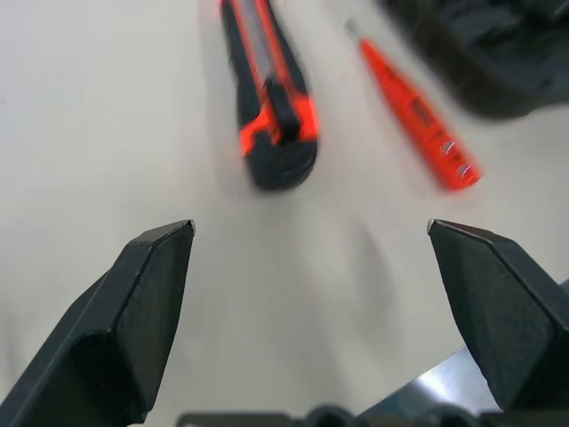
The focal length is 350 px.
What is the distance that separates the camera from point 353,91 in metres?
0.190

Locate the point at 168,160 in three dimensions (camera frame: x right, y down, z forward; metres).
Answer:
(-0.054, -0.025, 0.165)

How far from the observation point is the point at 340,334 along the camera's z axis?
14.7 cm

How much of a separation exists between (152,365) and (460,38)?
19.7 cm

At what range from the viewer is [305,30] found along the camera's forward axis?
0.203 m

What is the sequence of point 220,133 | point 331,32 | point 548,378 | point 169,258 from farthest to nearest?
point 331,32 > point 220,133 > point 169,258 > point 548,378

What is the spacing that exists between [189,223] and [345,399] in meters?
0.095

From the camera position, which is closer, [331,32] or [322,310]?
[322,310]

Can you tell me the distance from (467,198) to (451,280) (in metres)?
0.097

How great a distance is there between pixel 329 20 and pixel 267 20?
4.2 cm

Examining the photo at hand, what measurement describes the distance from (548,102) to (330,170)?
12.2 centimetres

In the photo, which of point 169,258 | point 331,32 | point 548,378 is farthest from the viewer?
point 331,32

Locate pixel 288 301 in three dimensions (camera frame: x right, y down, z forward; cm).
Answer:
(0.2, 3.7, 14.8)

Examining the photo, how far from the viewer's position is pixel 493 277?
0.239ft

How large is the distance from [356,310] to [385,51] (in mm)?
147

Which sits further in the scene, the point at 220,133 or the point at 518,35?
the point at 518,35

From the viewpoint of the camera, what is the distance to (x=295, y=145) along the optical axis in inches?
6.24

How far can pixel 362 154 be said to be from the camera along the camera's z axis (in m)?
0.177

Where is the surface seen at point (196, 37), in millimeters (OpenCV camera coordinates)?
(-48, -98, 193)

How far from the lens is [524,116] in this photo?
7.65 inches

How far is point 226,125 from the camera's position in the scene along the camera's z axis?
17.6 centimetres

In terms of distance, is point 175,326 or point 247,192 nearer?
point 175,326

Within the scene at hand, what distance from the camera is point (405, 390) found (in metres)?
0.141
